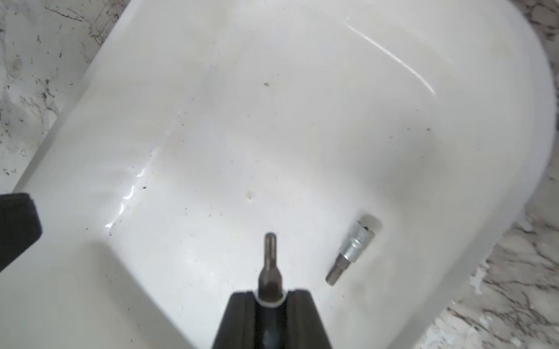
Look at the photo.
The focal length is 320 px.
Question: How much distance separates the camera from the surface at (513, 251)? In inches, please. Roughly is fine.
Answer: 6 inches

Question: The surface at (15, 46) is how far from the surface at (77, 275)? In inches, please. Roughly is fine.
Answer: 7 inches

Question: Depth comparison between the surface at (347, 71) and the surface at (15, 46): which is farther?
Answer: the surface at (15, 46)

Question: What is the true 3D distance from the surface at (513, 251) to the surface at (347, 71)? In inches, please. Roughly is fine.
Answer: 4 inches

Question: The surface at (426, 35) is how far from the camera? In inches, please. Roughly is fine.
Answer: 6 inches

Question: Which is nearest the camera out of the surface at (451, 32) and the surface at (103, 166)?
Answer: the surface at (451, 32)

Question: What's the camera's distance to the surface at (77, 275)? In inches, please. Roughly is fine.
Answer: 8 inches

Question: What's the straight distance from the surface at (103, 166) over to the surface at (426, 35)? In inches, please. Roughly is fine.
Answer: 7 inches

